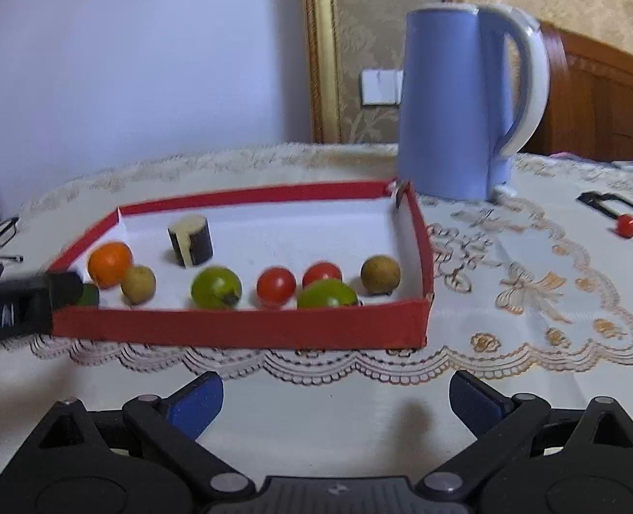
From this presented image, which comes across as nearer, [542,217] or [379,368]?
[379,368]

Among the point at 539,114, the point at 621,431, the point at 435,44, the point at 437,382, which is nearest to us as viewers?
the point at 621,431

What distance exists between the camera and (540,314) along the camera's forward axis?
0.21 m

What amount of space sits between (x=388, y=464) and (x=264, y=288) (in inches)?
5.38

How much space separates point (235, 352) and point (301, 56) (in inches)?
35.39

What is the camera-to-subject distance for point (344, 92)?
0.85m

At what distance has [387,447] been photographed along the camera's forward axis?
0.14 metres

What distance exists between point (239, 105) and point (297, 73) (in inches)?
7.02

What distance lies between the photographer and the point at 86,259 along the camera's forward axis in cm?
31.6

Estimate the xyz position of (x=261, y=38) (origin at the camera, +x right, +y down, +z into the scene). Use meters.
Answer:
(-0.153, -0.593, 0.851)

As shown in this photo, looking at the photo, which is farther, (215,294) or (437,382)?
(215,294)

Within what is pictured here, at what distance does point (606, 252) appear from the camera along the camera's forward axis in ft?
0.89

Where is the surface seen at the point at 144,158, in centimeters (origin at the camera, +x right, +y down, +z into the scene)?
(-51.1, -30.2, 97.7)

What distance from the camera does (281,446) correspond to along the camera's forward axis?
15.1 cm

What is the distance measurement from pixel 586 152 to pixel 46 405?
124.0 centimetres

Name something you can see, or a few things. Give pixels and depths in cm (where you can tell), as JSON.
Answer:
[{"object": "loose cherry tomato", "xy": [627, 224], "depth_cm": 28.9}, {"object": "lace tablecloth", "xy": [512, 344]}, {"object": "red-walled tray", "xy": [244, 327], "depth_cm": 19.8}, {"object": "blue kettle", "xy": [463, 105], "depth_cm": 34.4}]

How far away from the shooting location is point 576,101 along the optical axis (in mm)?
784

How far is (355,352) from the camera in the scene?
0.20 m
